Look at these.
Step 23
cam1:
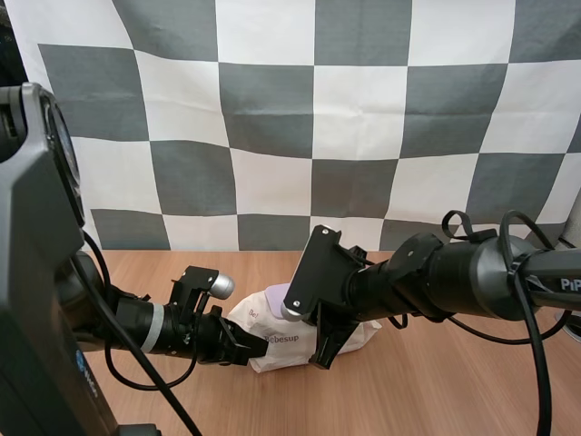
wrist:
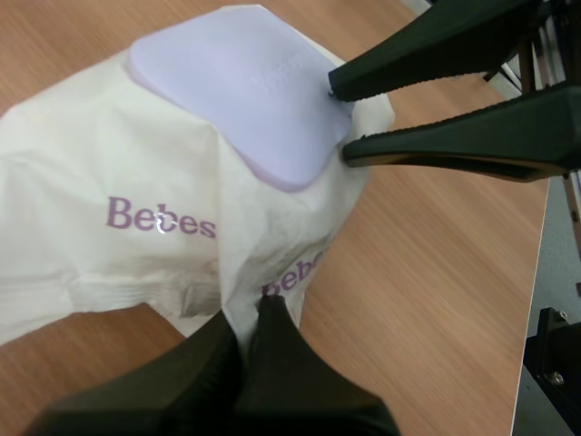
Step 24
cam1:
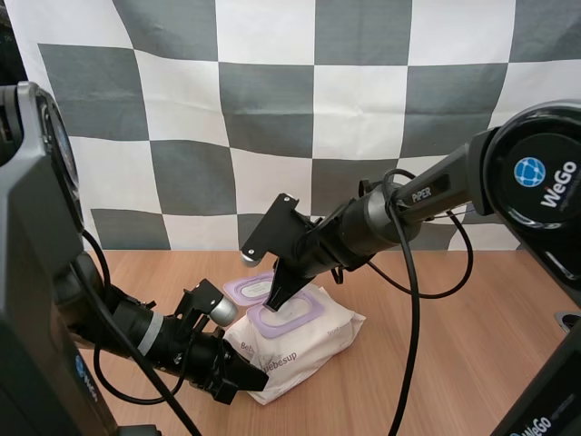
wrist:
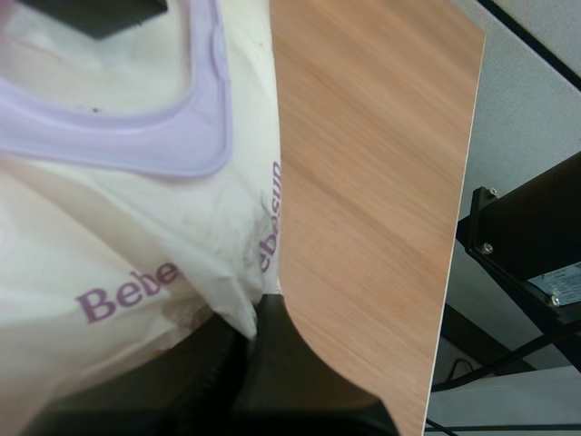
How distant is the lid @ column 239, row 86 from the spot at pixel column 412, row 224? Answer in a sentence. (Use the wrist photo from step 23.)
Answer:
The distance from the spot at pixel column 412, row 224 to the lid @ column 239, row 86 is 17.9 cm.
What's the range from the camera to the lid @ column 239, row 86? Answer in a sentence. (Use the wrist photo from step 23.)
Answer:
The distance between the camera and the lid @ column 239, row 86 comes out to 13.1 cm.
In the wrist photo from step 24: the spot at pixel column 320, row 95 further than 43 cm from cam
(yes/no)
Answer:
No.
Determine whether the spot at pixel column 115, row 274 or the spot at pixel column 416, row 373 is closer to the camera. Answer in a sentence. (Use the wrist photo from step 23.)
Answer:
Depth-wise, of the spot at pixel column 115, row 274 and the spot at pixel column 416, row 373, the nearer is the spot at pixel column 115, row 274.
